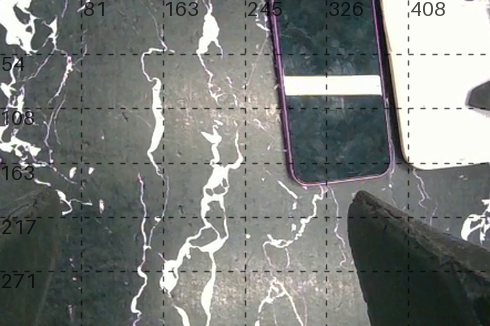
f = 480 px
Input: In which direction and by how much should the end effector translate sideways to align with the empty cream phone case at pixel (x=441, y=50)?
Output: Right: 16.5 centimetres
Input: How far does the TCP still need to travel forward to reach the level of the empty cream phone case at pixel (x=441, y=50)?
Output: 18.4 centimetres
